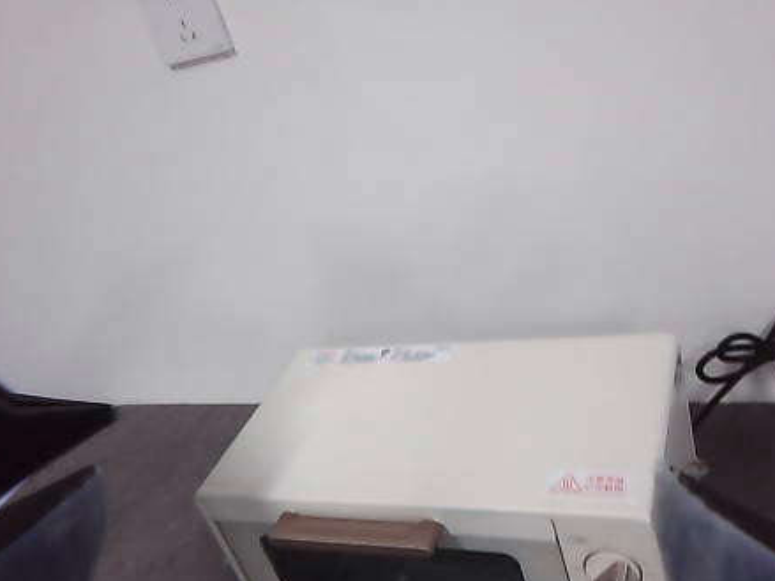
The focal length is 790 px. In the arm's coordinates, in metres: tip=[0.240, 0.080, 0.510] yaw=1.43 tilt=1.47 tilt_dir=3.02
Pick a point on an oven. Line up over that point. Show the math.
Oven: pixel (465, 495)
Going straight down, the gripper lands: below the picture
Gap right in the picture ~ -0.005 m
Gap up in the picture ~ 0.335 m
Picture right, in the arm's axes = (cos(yaw), sin(yaw)) = (cos(1.43), sin(1.43)) = (0.140, 0.990)
Picture up, in the arm's axes = (-sin(yaw), cos(yaw)) = (-0.990, 0.140)
Move = gap right * picture right + gap up * picture up = -0.005 * (0.140, 0.990) + 0.335 * (-0.990, 0.140) = (-0.332, 0.042) m
New position = tip + move = (0.240, 0.080) + (-0.332, 0.042) = (-0.092, 0.122) m
Distance to move = sqrt((-0.332)**2 + 0.042**2) = 0.335 m
Lined up before the move (within 0.02 m)? 0.335 >= 0.02, so no
